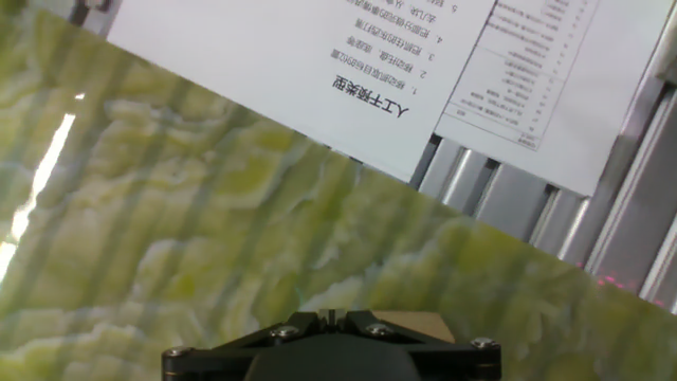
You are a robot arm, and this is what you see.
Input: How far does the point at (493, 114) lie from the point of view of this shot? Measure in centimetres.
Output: approx. 30.1 centimetres
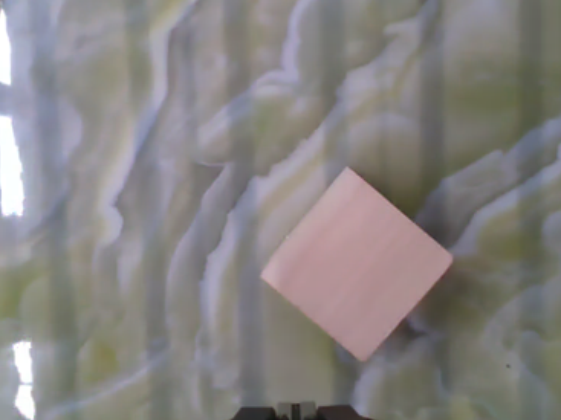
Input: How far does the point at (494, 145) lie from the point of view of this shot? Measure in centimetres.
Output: approx. 28.2 centimetres
